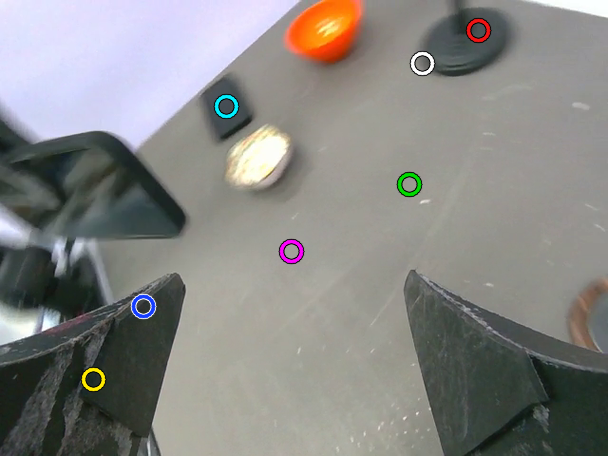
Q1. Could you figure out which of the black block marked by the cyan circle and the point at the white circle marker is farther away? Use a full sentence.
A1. Comparing the point at the white circle marker and the black block marked by the cyan circle, the more distant object is the black block marked by the cyan circle.

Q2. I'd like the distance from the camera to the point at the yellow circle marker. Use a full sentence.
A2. The depth of the point at the yellow circle marker is 8.4 cm.

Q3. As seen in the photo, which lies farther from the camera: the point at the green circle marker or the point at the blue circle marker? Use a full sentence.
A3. Of the point at the green circle marker and the point at the blue circle marker, the one farther from the camera is the point at the green circle marker.

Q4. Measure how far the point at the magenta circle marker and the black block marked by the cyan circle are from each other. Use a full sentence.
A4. The distance of the point at the magenta circle marker from the black block marked by the cyan circle is about 32.8 cm.

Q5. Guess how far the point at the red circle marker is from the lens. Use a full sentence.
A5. The point at the red circle marker sits 46.9 cm from the camera.

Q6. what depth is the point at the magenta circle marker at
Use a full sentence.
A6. The distance between the lens and the point at the magenta circle marker is 45.5 cm.

